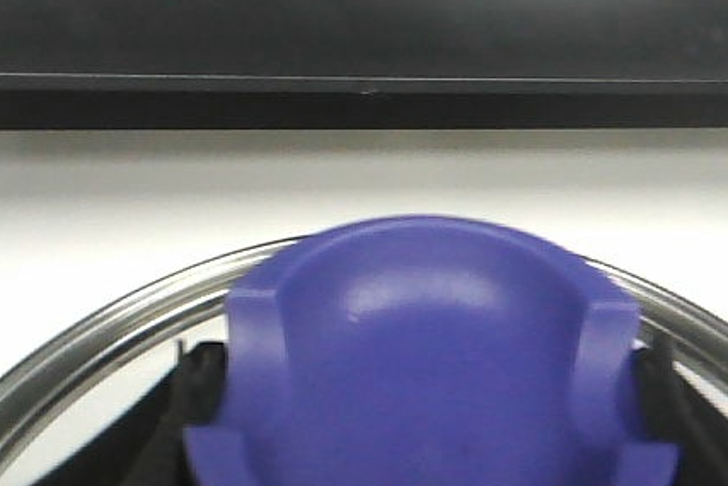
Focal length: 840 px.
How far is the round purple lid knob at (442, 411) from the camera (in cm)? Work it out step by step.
True span ≈ 5.3 cm
Edges: (219, 411), (638, 411)
Span in pixels = 638 - 219 = 419 px
Depth = focal length × true span / span in pixels = 840 × 5.3 / 419 = 10.6 cm
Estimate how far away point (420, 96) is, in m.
0.346
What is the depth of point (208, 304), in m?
0.190
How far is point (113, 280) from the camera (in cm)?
40.2
